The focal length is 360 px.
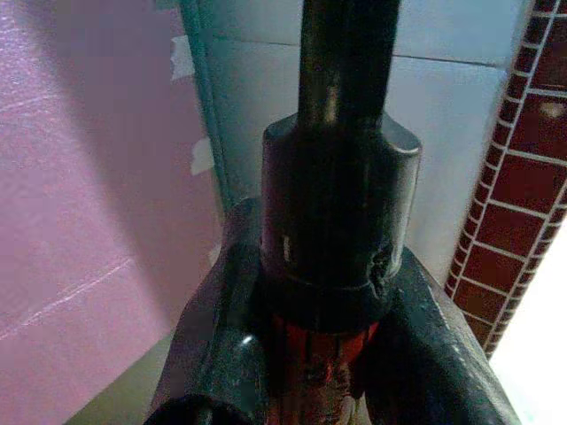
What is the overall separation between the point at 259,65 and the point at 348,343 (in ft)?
1.287

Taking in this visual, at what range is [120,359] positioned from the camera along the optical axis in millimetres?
374

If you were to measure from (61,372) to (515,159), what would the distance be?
1.392 feet

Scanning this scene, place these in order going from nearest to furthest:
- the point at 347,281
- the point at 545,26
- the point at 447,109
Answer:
the point at 347,281, the point at 545,26, the point at 447,109

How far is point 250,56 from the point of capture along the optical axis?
40.5 cm

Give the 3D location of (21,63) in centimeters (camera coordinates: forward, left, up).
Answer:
(22.7, 16.5, 9.3)

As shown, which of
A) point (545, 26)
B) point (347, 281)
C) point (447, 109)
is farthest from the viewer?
point (447, 109)

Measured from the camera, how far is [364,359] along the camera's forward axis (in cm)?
6.5

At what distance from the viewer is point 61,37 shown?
0.239 m

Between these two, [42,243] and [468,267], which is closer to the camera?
[42,243]

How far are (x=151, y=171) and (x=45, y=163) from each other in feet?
0.282

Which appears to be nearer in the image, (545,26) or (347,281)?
(347,281)

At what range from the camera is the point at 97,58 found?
0.260m

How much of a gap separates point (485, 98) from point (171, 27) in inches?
10.11

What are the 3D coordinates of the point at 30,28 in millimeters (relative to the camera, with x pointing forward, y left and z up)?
(225, 158, 114)

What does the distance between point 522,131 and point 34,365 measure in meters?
0.430

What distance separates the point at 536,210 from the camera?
0.944 feet

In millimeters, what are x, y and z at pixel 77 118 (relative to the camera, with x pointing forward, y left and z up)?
(263, 151, 68)

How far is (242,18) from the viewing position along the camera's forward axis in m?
0.385

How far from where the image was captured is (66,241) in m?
0.286

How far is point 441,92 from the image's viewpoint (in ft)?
0.963

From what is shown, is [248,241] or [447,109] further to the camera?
[447,109]

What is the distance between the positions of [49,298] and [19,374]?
0.067m
